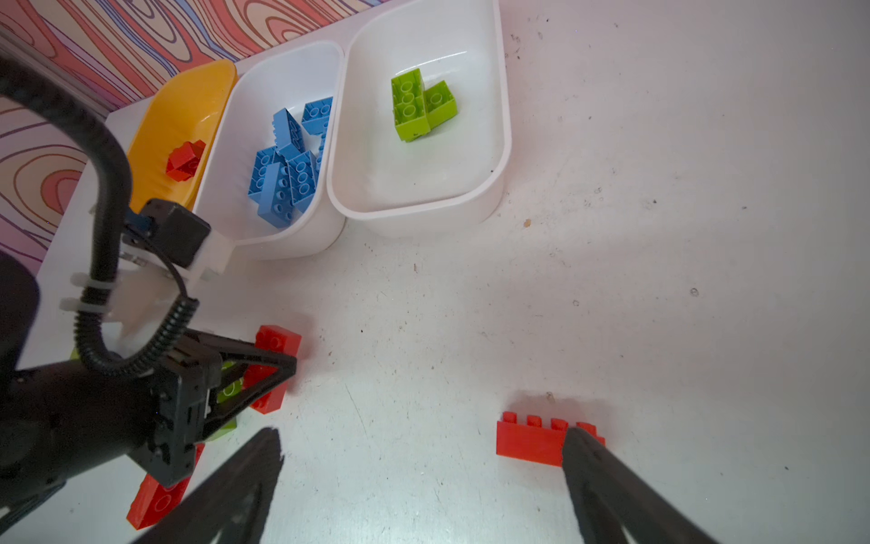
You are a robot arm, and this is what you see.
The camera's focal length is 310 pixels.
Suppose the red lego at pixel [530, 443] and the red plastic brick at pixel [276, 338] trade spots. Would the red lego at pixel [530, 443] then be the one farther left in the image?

yes

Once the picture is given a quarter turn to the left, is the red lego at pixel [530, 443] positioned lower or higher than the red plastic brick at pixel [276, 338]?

higher

